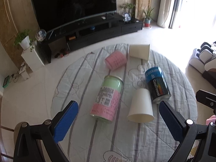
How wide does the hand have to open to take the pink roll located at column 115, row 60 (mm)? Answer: Approximately 82 mm
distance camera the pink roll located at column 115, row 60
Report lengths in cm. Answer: Approximately 35.6 cm
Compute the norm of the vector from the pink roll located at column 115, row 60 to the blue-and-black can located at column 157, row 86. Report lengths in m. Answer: Approximately 0.175 m
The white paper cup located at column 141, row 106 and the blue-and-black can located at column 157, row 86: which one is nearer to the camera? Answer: The white paper cup
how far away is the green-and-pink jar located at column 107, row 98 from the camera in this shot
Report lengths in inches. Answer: Approximately 9.8 in
